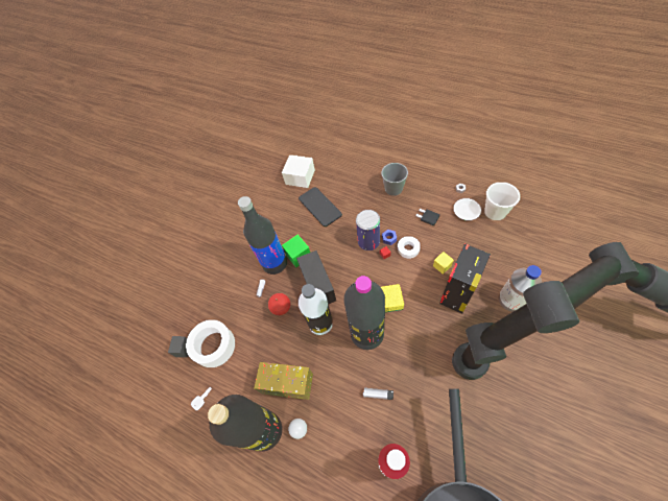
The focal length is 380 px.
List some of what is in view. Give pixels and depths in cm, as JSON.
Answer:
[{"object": "box", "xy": [316, 275], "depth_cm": 101.7}, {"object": "bottle", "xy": [365, 313], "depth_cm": 77.3}, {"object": "block", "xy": [295, 249], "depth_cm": 108.7}]

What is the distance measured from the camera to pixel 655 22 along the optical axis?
1.518 m

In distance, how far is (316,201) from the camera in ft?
4.025

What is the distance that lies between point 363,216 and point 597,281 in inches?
21.64

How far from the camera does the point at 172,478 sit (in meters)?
0.878

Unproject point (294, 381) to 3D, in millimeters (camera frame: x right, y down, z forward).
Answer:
(-91, 305, 889)

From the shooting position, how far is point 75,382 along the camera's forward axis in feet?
3.330

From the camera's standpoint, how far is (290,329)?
103.0 centimetres

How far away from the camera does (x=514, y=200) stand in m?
1.095

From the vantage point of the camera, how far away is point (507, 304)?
974mm

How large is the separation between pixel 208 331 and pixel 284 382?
27.7 cm

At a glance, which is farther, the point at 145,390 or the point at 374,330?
the point at 145,390

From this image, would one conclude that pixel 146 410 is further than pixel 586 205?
No

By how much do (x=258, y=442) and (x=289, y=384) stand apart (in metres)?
0.149

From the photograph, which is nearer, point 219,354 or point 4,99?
point 219,354

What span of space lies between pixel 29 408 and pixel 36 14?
2175 mm

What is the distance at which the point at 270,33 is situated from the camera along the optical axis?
5.740ft

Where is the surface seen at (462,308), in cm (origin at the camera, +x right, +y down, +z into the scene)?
(33.0, 14.8, 97.5)
